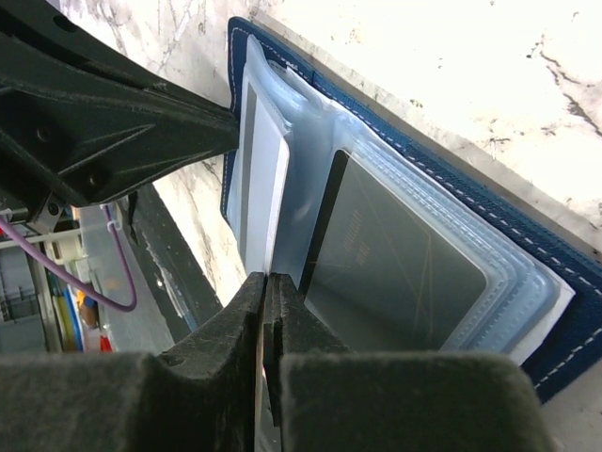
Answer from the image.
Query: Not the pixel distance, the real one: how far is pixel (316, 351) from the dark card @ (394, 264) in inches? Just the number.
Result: 2.0
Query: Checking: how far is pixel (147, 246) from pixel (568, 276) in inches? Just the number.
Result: 14.3
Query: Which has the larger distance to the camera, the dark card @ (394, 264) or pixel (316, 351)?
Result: dark card @ (394, 264)
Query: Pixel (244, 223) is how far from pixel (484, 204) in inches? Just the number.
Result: 4.3
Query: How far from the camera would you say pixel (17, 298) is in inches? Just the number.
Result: 82.7
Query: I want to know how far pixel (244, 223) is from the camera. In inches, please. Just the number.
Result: 7.1
